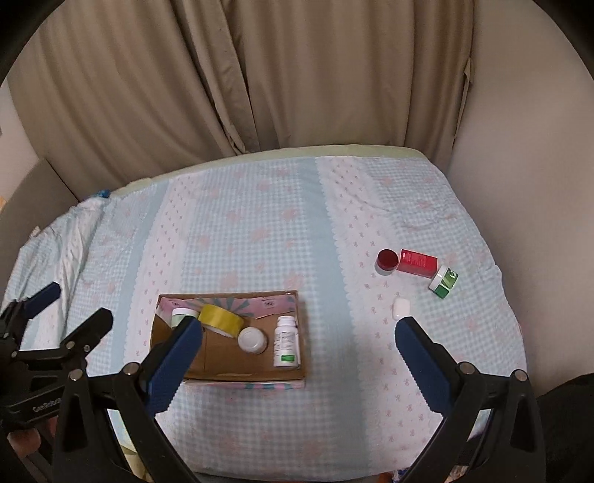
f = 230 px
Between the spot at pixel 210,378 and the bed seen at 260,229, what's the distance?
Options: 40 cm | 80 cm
40 cm
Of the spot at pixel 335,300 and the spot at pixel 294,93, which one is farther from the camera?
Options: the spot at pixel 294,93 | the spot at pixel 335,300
the spot at pixel 294,93
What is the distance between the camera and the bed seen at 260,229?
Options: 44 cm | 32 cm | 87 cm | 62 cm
62 cm
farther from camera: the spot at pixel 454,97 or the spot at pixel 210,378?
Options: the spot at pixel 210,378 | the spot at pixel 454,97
the spot at pixel 454,97
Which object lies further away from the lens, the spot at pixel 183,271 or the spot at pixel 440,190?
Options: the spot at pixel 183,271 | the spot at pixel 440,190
the spot at pixel 440,190
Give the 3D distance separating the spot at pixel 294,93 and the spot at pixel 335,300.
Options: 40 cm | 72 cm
72 cm
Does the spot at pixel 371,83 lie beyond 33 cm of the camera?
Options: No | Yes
Yes
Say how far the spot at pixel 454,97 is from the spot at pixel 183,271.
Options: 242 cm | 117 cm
117 cm
